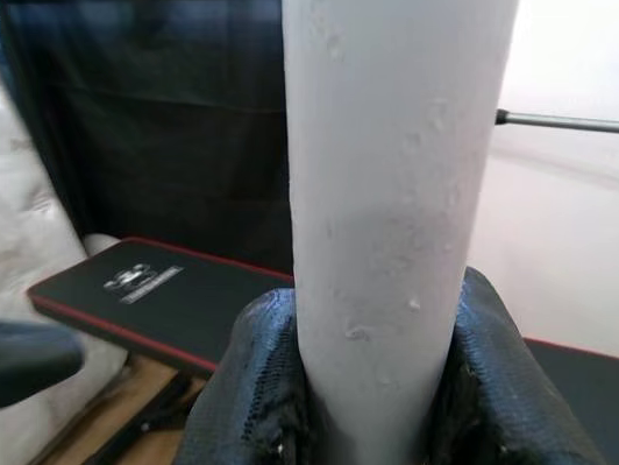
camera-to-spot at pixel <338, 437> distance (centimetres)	6.9
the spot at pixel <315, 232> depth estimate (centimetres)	5.9
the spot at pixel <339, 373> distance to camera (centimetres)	6.4
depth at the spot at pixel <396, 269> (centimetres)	5.7
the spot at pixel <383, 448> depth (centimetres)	6.9
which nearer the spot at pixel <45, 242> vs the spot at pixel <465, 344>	spot at pixel <465, 344>
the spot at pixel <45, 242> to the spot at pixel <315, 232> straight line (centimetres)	116.2
